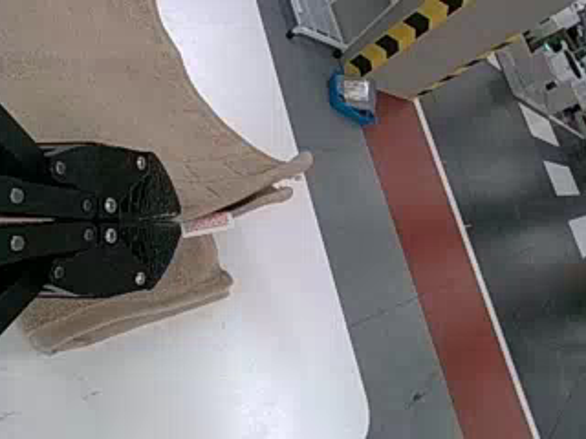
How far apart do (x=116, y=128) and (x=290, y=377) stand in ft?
0.894

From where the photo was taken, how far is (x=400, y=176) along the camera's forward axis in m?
2.424

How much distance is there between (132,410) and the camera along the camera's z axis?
0.286 m

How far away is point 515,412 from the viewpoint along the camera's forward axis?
245.1 cm

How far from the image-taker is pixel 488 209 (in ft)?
10.911

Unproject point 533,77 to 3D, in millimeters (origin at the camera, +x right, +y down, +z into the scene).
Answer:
(3553, -2098, 5638)

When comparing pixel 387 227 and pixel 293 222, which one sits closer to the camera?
pixel 293 222

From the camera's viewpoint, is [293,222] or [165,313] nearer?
[165,313]

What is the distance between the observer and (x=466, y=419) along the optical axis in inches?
79.90

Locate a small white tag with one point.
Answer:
[207, 225]

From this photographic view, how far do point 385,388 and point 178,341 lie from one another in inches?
62.16

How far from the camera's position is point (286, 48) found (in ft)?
6.648

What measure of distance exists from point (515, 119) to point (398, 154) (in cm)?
380.5

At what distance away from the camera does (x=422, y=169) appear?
8.765 ft

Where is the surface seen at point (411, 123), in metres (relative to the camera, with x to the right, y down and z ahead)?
(0.849, -0.692, 2.809)

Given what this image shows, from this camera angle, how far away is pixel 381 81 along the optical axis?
2477 millimetres

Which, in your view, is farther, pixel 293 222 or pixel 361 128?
pixel 361 128

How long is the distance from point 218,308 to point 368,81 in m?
2.049
